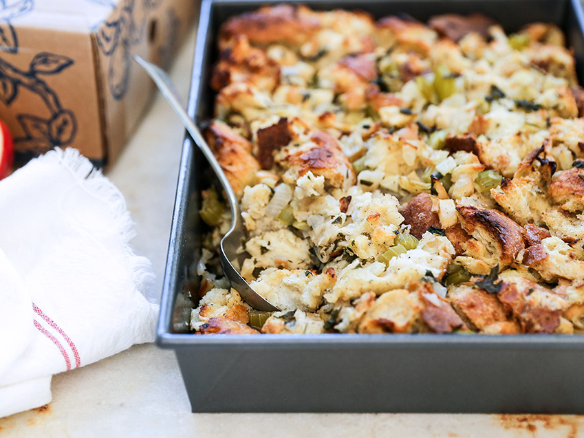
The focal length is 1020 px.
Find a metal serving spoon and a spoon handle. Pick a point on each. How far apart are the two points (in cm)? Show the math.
Metal serving spoon: at (233, 202), depth ~ 57.9 cm
Spoon handle: at (190, 128), depth ~ 60.0 cm
Gap across the image ~ 5.0 cm
Depth gap = 60.0 - 57.9 = 2.1 cm
Distance = sqrt(gap across the image**2 + depth gap**2) = sqrt(5.0**2 + 2.1**2) = 5.4 cm
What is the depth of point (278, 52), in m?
0.684
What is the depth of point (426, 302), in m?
0.499
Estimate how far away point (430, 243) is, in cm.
53.6
